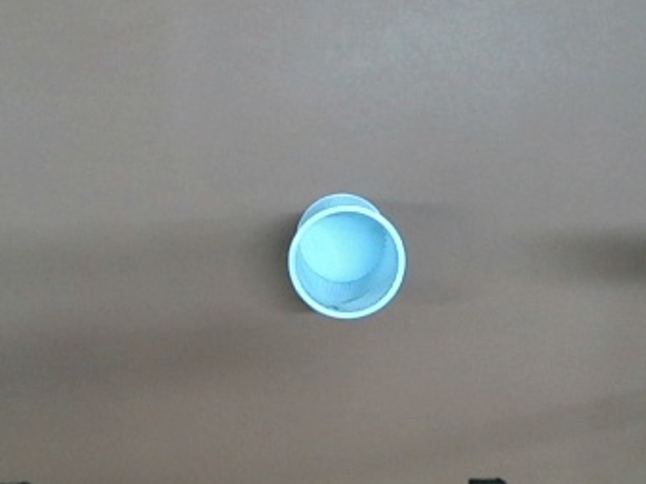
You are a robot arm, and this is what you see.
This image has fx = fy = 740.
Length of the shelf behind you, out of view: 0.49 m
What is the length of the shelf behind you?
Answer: The shelf behind you is 0.49 m long.
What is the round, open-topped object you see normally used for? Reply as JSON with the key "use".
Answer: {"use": "holding drinks"}
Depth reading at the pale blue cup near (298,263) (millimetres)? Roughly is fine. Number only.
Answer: 614
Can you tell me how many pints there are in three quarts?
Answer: There are six pints in three quarts.
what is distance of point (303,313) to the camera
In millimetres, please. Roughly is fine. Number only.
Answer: 682
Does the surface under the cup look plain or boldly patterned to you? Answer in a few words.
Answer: Plain, with soft shadows
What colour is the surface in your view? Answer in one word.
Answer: Brown
